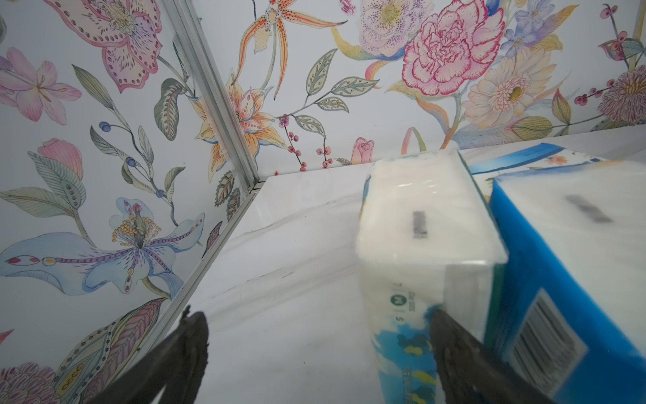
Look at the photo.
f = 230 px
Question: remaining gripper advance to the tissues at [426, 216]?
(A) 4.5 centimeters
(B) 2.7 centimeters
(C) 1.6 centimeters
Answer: (C)

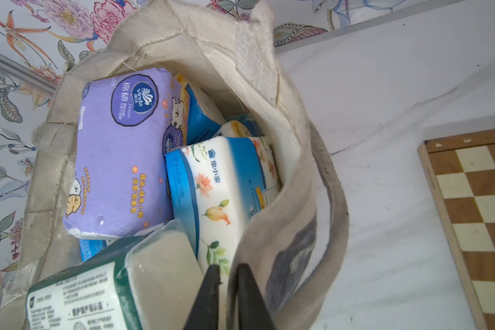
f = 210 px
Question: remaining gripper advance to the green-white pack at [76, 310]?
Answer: 1.6 centimeters.

